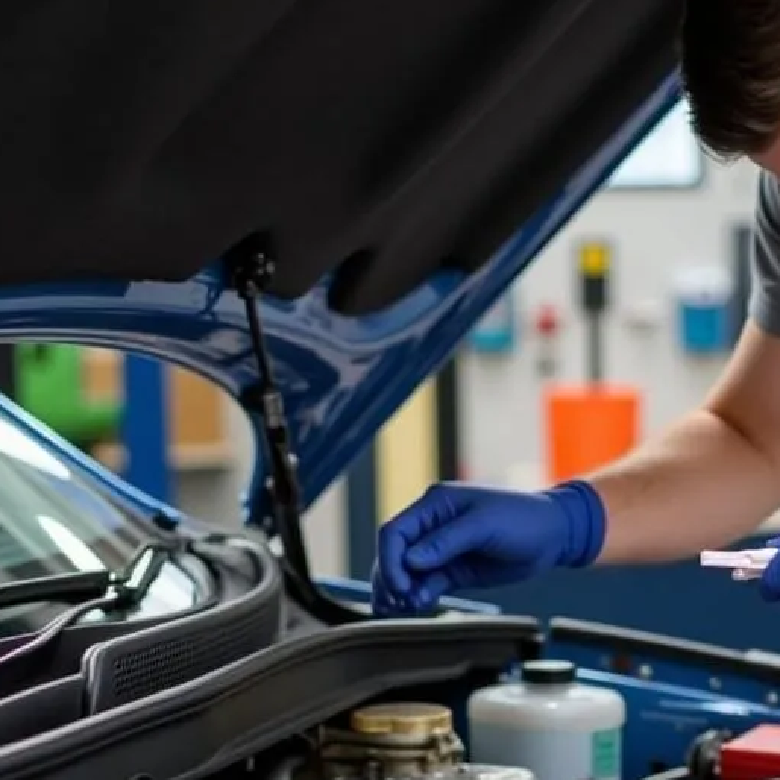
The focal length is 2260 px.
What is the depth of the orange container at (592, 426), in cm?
523.8
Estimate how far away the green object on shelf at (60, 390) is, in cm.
651.6
